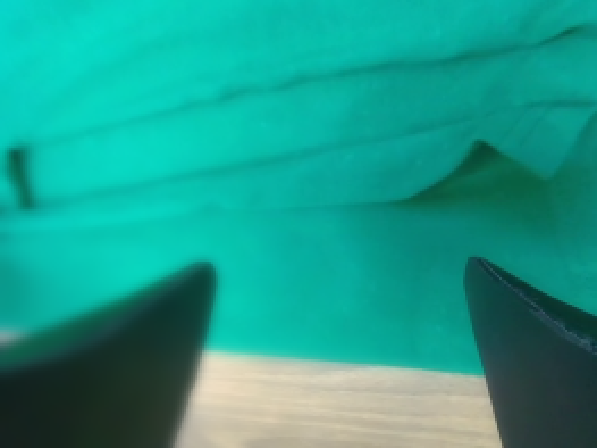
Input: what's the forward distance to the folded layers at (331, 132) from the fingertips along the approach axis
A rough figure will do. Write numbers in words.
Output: Eight centimetres
